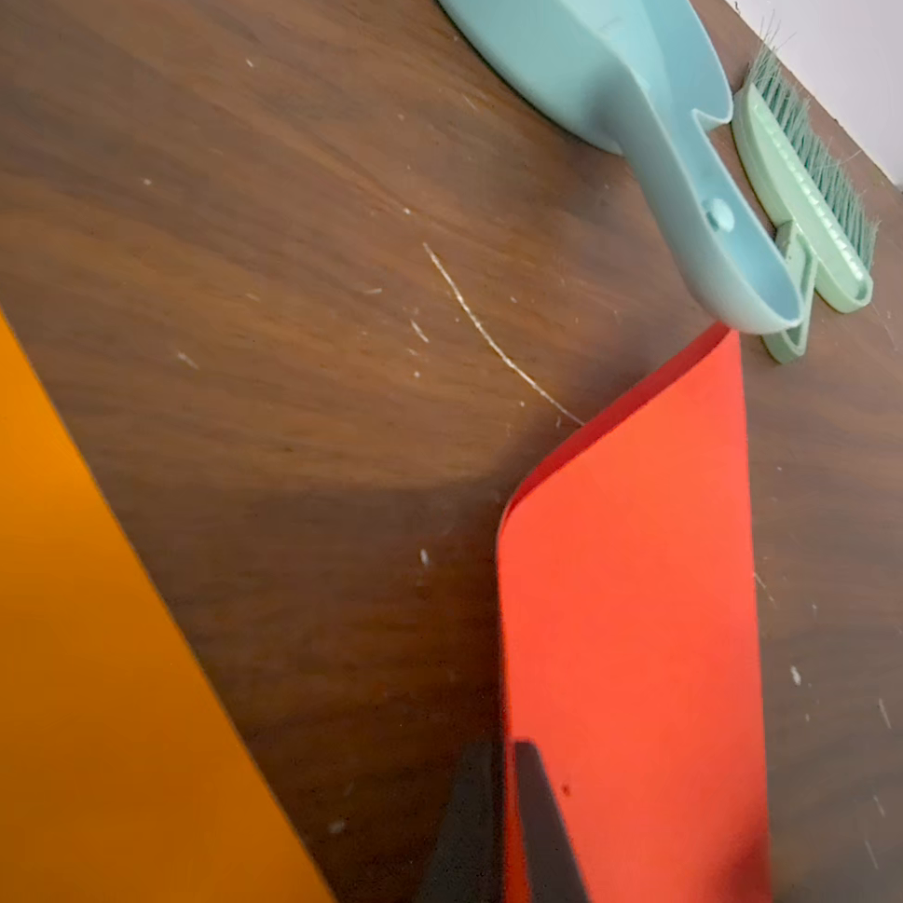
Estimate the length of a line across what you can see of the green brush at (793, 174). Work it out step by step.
Physical size ≈ 11.9 cm
Edge pixels: (743, 85), (866, 303)
Size in pixels = √((866 - 743)² + (303 - 85)²) = 250 px
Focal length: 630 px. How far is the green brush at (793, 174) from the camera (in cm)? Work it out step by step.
Depth = focal length · physical size / size in pixels = 630 · 11.9 / 250 = 30.0 cm
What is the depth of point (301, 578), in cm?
9.7
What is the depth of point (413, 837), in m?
0.095
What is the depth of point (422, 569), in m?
0.111
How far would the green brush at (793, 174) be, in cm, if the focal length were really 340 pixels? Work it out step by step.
Depth = focal length · physical size / size in pixels = 340 · 11.9 / 250 = 16.2 cm
